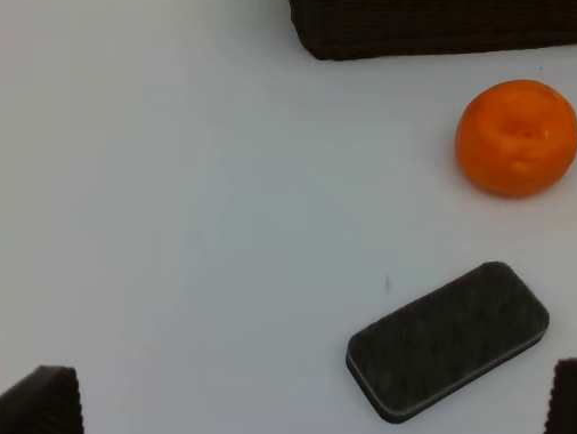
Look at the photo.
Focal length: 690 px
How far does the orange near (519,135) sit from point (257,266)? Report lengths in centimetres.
17.8 cm
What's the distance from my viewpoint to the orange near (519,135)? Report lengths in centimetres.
42.0 cm
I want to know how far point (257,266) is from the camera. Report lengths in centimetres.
42.3 cm
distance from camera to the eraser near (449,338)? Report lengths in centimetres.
37.8 cm
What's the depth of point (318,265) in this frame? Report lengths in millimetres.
423 mm
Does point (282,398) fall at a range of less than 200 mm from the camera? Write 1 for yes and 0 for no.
0
